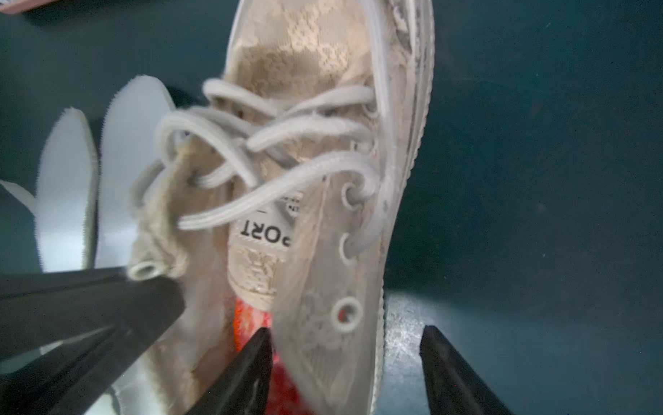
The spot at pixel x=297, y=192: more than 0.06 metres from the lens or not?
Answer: yes
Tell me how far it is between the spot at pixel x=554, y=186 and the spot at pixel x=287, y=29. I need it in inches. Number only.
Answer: 5.7
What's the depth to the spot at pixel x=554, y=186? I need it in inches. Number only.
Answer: 4.6
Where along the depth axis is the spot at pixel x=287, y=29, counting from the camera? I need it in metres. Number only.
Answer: 0.106
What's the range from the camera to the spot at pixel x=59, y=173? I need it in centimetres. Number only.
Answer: 19.0
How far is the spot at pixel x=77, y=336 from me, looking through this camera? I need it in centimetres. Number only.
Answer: 7.1
